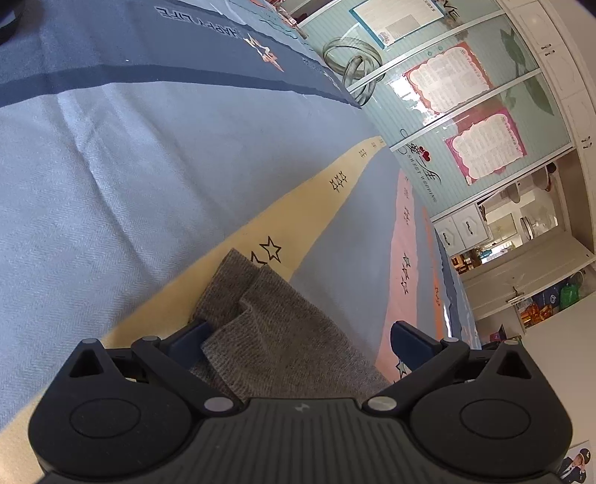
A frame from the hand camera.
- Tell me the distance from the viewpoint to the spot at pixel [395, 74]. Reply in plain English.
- From the viewpoint of this photo, the spot at pixel [395, 74] is 171.7 cm away.
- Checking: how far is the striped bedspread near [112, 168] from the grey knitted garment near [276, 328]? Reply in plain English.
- Measured point to point, the striped bedspread near [112, 168] and the grey knitted garment near [276, 328] are 14.6 cm apart.
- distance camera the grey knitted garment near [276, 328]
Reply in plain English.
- The distance from the camera to the grey knitted garment near [276, 328] is 17.4 cm.
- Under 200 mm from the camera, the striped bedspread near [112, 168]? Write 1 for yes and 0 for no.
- 1
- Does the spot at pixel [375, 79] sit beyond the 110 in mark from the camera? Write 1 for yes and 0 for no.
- 0
